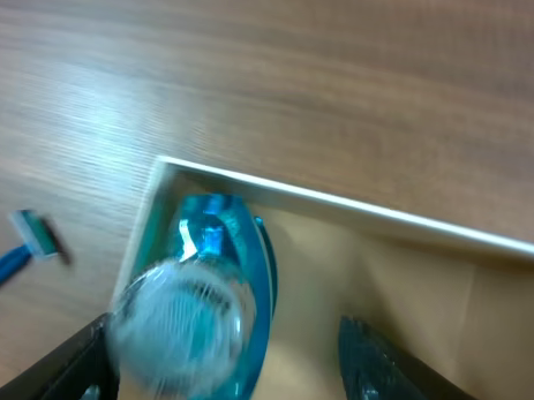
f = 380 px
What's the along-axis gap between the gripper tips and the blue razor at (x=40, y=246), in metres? 0.152
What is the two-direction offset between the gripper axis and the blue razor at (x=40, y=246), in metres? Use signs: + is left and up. [0.141, -0.071]
